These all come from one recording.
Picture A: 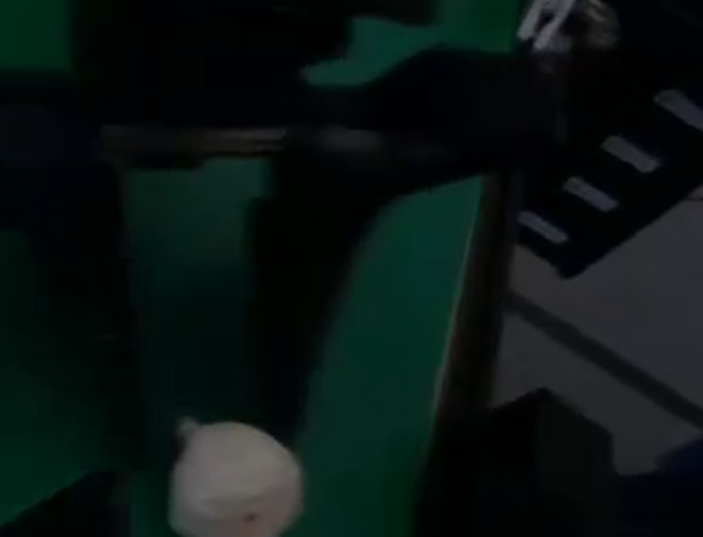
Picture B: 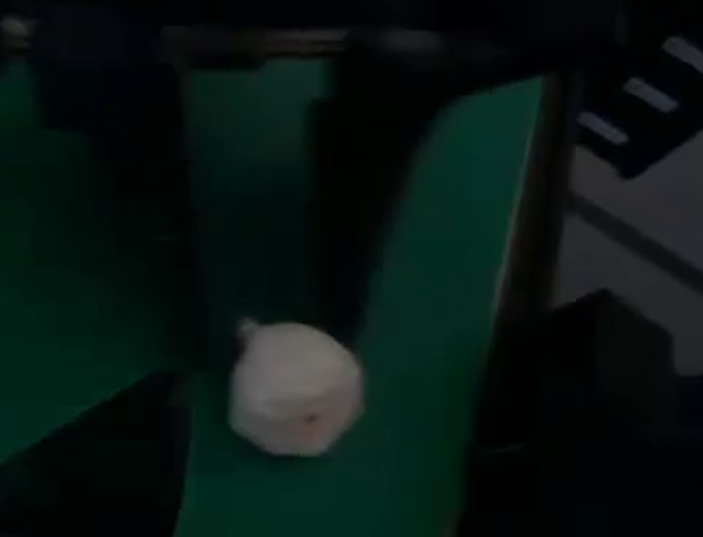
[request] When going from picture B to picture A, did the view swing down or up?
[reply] Up.
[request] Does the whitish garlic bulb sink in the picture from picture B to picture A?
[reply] Yes.
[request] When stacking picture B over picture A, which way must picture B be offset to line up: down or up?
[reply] Down.
